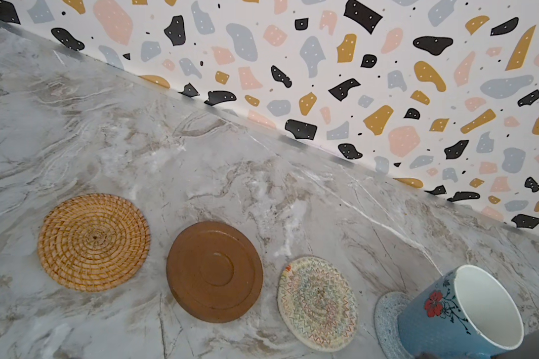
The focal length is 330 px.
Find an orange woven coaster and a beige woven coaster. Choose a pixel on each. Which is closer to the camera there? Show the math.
Orange woven coaster: at (93, 241), depth ~ 34.6 cm
Beige woven coaster: at (316, 303), depth ~ 39.3 cm
Depths: 34.6 < 39.3
Closer: orange woven coaster
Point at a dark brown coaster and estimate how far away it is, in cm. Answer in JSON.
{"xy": [214, 271], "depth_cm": 37.2}
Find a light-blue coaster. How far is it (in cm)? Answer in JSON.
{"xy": [386, 328], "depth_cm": 40.8}
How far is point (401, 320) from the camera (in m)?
0.410
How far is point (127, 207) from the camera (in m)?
0.382
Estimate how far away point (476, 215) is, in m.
0.630
